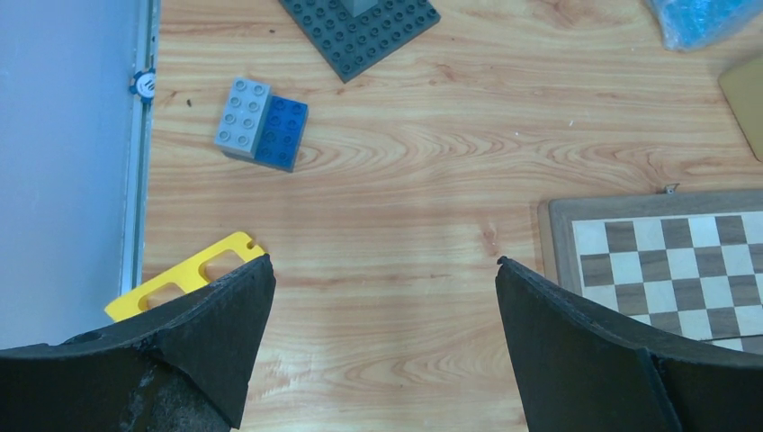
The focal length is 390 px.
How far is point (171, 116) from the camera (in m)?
0.368
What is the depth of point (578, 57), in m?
0.431
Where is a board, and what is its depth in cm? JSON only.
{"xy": [655, 254], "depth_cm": 37.6}
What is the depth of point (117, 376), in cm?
6.2
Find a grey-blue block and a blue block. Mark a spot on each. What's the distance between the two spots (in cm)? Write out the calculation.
Grey-blue block: pixel (247, 103), depth ≈ 33.5 cm
Blue block: pixel (276, 152), depth ≈ 35.3 cm
Offset in the image plane ≈ 4.4 cm
Depth offset = 35.3 - 33.5 = 1.8 cm
Total distance = √(offset in the image plane² + depth offset²) = √(4.4² + 1.8²) = 4.8 cm
